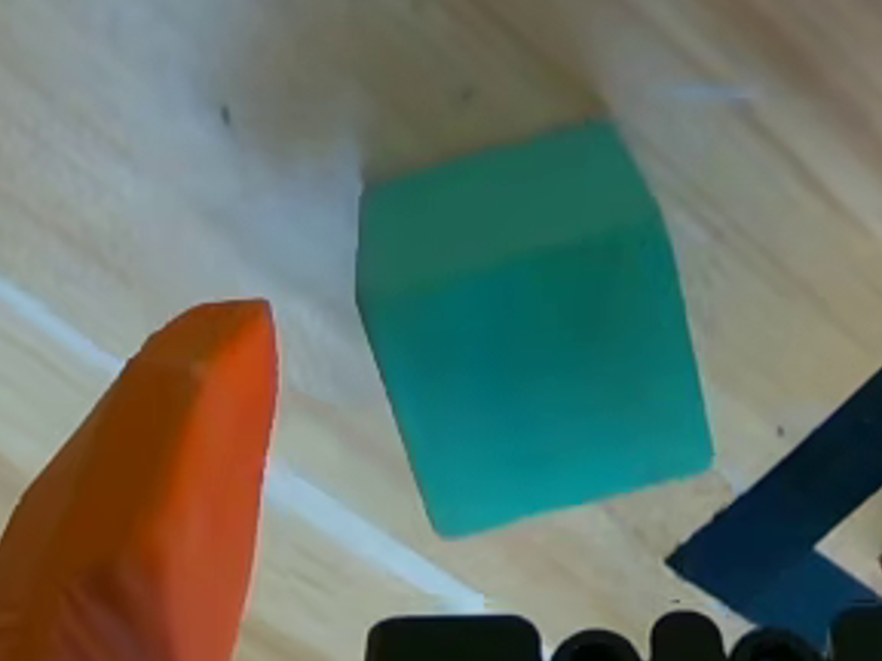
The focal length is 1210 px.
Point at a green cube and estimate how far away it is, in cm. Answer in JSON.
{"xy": [516, 267], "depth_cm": 15.2}
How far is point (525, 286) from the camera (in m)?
0.153
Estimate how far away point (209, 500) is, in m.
0.114
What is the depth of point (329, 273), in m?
0.194
